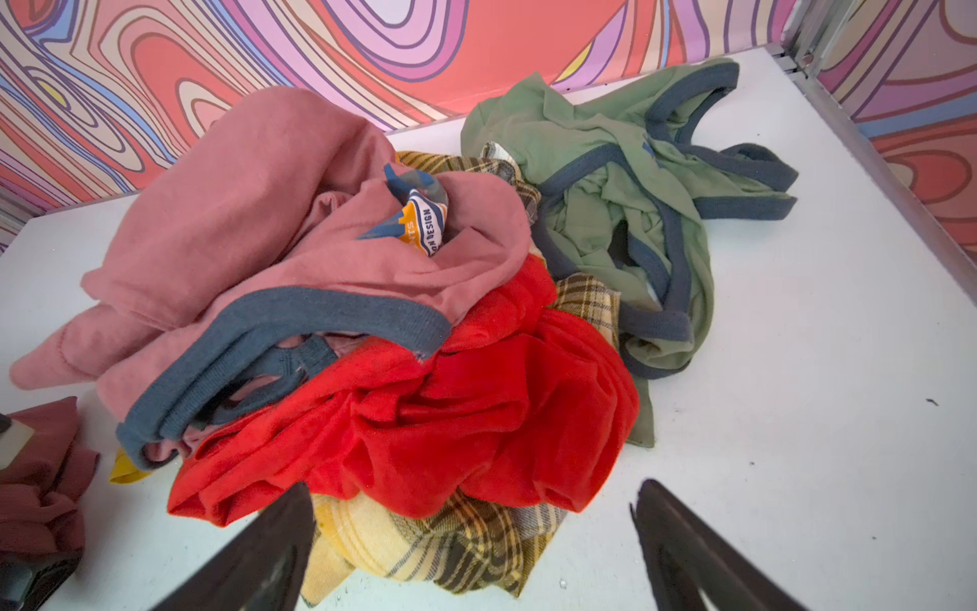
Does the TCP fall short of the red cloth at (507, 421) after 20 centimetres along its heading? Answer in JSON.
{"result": false}
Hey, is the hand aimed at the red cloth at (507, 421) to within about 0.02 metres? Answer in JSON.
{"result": false}
